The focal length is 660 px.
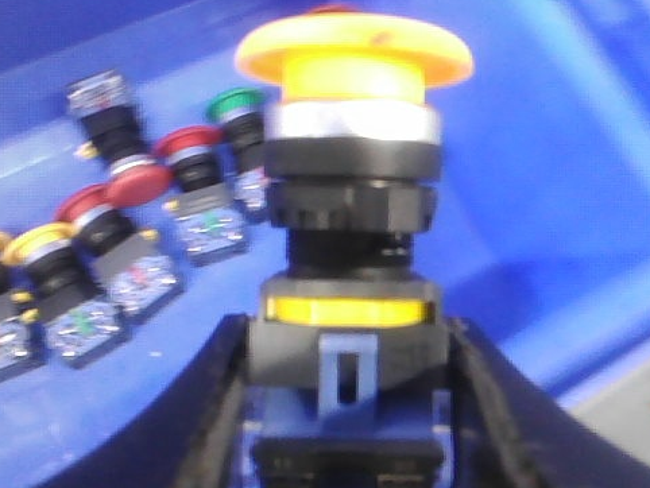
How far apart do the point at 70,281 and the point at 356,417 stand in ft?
1.031

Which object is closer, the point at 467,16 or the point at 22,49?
the point at 467,16

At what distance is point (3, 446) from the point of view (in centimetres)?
36.2

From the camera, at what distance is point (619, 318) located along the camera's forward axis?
0.234 m

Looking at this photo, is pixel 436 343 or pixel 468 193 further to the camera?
pixel 468 193

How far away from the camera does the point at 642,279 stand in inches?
9.42

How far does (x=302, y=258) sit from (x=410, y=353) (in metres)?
0.020

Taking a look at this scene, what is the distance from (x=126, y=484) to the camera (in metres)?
0.061

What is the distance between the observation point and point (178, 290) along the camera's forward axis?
0.383m

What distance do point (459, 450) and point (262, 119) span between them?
335 mm

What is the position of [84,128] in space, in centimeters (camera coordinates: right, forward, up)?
(-14.1, 39.1, 6.8)

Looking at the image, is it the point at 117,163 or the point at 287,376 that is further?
the point at 117,163

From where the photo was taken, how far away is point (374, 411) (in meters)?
0.083

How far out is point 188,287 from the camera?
396mm

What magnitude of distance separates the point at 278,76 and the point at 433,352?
45 mm

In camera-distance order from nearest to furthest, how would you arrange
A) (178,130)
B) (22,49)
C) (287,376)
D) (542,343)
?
(287,376), (542,343), (178,130), (22,49)

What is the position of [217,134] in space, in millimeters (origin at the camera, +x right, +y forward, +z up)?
(-65, 400, 67)

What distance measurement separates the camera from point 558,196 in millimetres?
312

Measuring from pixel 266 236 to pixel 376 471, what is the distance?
33.0cm

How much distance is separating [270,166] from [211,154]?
312mm

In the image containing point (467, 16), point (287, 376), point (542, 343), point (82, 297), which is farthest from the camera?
point (82, 297)

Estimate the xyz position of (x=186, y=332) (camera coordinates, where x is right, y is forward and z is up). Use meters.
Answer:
(-0.080, 0.388, -0.051)

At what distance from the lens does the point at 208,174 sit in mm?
389
